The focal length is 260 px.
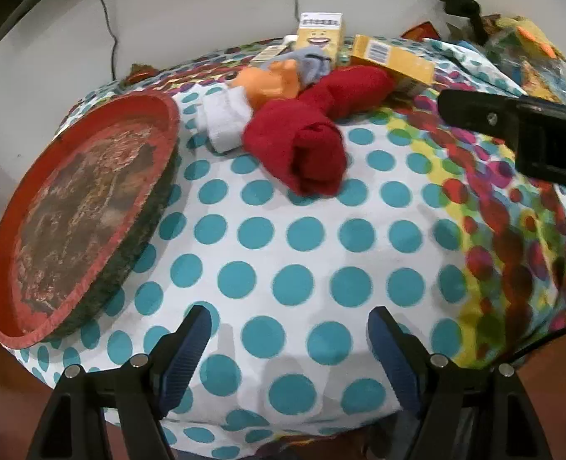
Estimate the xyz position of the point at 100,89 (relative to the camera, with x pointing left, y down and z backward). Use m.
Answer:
(0.364, -0.282, -0.352)

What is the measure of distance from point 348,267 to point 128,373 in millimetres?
126

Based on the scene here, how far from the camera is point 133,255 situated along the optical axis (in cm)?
15.9

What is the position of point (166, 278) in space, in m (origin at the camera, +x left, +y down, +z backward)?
(0.079, 0.032, -0.157)

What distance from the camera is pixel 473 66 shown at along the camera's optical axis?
262 mm

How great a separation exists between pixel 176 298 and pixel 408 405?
141 mm

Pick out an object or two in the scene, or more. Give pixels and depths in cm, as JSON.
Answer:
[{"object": "polka-dot cloth", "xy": [293, 251], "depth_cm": 15.7}, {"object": "white sock", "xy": [225, 118], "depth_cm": 18.3}, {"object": "orange toy", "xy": [270, 83], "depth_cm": 20.2}, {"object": "grey sock", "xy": [314, 64], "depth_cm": 20.9}, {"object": "round red tray", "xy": [81, 209], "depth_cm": 20.8}]

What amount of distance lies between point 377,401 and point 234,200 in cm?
16.1

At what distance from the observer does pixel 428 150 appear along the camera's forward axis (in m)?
0.190

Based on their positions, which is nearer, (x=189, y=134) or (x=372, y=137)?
(x=372, y=137)

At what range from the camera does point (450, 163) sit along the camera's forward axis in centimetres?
18.0

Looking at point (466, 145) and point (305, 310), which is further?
point (466, 145)

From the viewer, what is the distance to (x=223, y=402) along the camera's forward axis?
0.113m

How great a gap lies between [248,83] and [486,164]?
9.30 inches

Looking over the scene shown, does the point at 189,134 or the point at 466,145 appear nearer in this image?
the point at 466,145

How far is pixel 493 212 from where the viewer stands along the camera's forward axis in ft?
0.494

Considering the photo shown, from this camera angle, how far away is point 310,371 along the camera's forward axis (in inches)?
4.68

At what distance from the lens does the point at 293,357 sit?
124 millimetres
